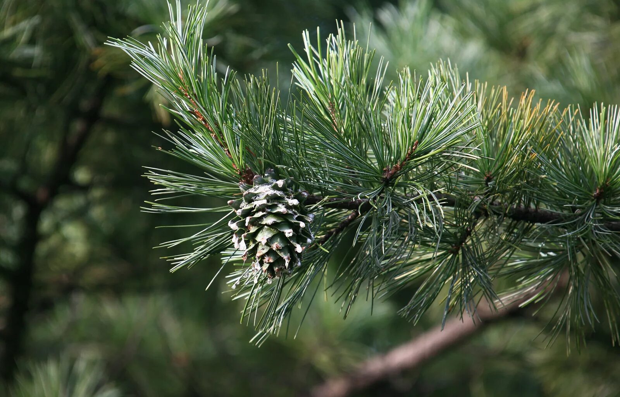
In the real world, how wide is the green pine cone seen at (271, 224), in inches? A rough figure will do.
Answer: Roughly 3 in
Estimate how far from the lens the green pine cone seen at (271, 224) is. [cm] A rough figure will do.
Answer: Roughly 72 cm
